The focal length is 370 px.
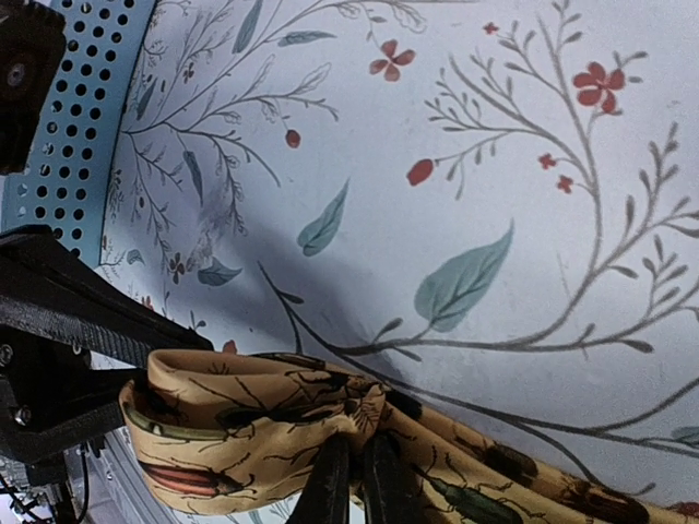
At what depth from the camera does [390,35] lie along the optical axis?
9.7cm

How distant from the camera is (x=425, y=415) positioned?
3.52 inches

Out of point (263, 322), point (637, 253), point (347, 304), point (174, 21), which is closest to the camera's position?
point (637, 253)

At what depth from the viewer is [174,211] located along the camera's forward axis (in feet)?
0.555

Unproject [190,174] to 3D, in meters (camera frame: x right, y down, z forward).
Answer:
(-0.075, -0.040, 0.161)

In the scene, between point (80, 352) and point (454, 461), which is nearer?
point (454, 461)

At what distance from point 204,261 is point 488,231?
117mm

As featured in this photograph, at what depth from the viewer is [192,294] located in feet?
0.515

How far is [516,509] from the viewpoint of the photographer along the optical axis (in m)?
0.068

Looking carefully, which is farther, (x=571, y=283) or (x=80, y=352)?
(x=80, y=352)

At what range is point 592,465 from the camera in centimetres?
6.5

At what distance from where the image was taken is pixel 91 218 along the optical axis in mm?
232

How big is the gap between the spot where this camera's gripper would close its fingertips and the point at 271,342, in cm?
4.9

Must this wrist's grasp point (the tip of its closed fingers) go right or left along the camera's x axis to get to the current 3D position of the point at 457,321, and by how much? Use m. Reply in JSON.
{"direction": "right", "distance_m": 0.024}

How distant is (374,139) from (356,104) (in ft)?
0.045

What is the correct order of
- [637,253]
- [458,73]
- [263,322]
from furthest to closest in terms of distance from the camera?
[263,322] → [458,73] → [637,253]

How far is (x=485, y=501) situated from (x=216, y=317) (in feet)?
0.390

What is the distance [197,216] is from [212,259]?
2.3 cm

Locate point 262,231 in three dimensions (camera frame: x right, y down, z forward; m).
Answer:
(-0.031, -0.010, 0.128)

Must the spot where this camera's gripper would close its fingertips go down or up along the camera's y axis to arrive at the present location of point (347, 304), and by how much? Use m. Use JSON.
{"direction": "up", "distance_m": 0.040}

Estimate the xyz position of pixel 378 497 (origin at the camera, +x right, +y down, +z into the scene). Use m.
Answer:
(0.005, 0.048, 0.065)

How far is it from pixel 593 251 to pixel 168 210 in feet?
0.589

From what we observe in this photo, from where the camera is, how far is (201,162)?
0.155 meters

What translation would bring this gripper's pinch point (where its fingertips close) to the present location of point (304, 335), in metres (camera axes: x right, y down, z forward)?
(-0.016, -0.028, 0.023)

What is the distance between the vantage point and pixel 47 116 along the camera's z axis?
0.595 ft

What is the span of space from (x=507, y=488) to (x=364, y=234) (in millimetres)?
76

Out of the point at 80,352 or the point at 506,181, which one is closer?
the point at 506,181
